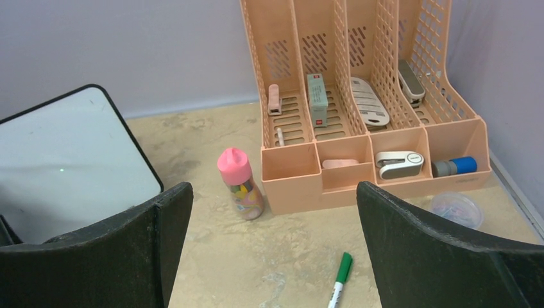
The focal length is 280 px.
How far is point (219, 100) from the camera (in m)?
0.69
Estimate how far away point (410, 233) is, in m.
0.09
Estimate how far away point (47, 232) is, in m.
0.43
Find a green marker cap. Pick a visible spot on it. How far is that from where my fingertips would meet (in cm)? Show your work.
Where the fingertips would meet: at (274, 187), depth ≈ 15.0 cm
Green marker cap: at (346, 263), depth ≈ 36.8 cm
Forward = object depth − fingertip depth = 36.8 − 15.0 = 21.8 cm
Right of the fingertips ≈ 9.4 cm
Down from the fingertips ≈ 12.3 cm
Straight-line distance = √(forward² + right² + down²) = √(21.8² + 9.4² + 12.3²) = 26.7 cm
